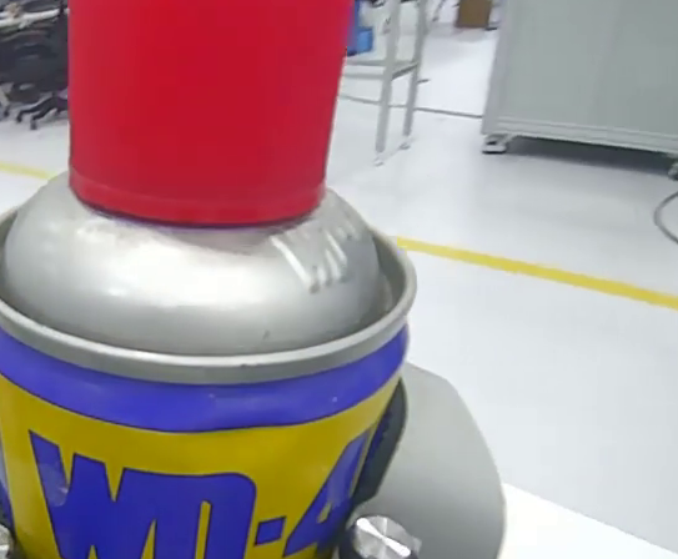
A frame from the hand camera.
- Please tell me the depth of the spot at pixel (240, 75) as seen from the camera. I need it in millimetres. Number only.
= 67
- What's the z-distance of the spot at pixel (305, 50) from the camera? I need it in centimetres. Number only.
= 7.0
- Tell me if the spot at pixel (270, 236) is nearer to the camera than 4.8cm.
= No
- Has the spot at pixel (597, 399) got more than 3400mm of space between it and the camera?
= No
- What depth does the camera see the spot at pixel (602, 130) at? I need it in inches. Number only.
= 134.7
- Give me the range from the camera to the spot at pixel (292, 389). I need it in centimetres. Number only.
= 6.9
